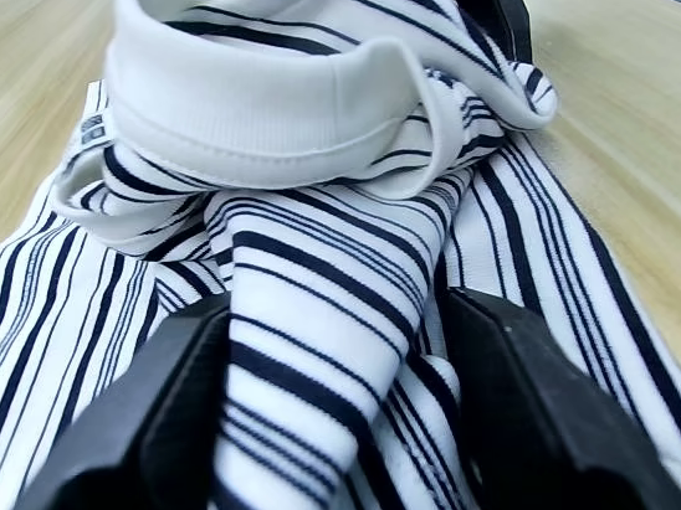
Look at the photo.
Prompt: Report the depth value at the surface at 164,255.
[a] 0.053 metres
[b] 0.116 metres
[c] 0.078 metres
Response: [b] 0.116 metres

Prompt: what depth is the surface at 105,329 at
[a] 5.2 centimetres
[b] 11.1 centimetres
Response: [b] 11.1 centimetres

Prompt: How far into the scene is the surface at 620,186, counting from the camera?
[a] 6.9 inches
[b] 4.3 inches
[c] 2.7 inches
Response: [b] 4.3 inches

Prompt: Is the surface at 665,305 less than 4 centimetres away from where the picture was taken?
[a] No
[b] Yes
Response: [a] No

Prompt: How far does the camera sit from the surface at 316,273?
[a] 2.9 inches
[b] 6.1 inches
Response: [a] 2.9 inches

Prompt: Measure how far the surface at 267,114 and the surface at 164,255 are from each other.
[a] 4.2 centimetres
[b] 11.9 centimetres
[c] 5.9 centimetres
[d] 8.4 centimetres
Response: [c] 5.9 centimetres

